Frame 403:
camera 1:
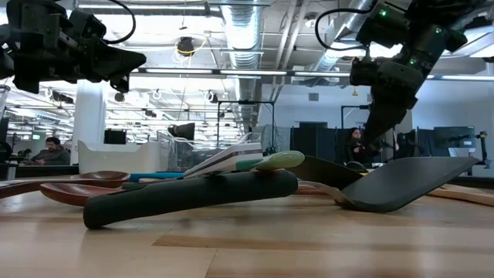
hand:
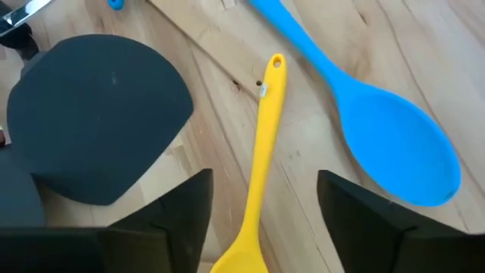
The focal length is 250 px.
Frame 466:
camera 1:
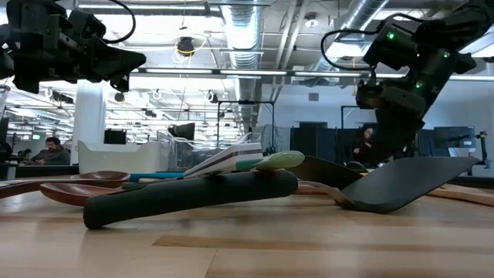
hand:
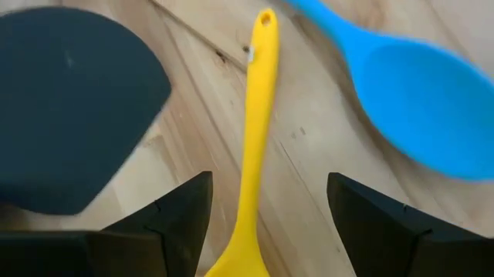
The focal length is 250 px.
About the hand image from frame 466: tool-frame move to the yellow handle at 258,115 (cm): 0.4 left / 1.9 up / 3.9 forward
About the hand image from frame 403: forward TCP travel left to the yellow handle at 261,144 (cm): 6.5
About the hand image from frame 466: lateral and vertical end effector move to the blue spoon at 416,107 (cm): 7.7 right / 2.6 up
